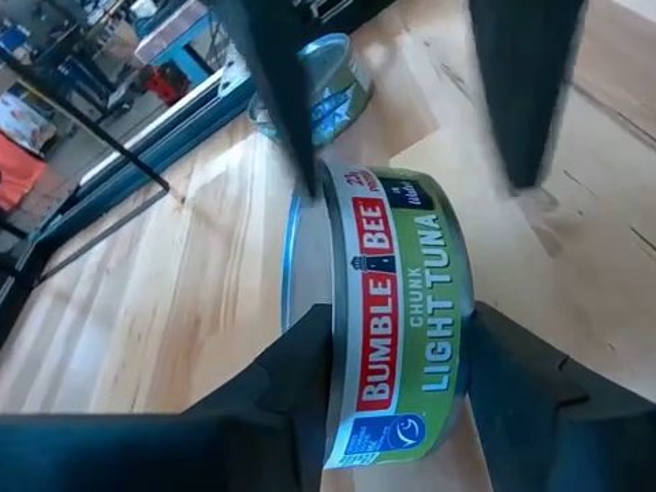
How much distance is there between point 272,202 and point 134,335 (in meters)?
0.103

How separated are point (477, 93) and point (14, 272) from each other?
0.430 m

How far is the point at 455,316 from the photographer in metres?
0.092

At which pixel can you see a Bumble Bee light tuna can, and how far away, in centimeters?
(397, 293), 9.0 centimeters

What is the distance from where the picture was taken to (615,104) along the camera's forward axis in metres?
0.146

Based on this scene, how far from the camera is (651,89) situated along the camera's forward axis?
5.53 inches

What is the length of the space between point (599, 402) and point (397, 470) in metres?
0.078

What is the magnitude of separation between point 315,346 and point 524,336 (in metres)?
0.040

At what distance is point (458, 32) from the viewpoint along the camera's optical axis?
0.744 ft

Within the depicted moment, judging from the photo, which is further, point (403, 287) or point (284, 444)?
point (403, 287)

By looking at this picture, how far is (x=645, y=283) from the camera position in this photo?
0.359 ft

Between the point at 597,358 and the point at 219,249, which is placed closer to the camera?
the point at 597,358

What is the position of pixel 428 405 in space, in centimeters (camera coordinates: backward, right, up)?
(-9.2, 2.1, -3.4)

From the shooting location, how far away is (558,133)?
6.04 inches

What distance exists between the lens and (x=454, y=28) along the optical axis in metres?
0.232

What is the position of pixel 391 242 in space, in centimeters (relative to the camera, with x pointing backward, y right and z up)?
(-9.3, 1.4, 0.1)

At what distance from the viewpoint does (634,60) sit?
0.497 ft

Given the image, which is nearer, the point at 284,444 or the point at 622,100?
the point at 284,444
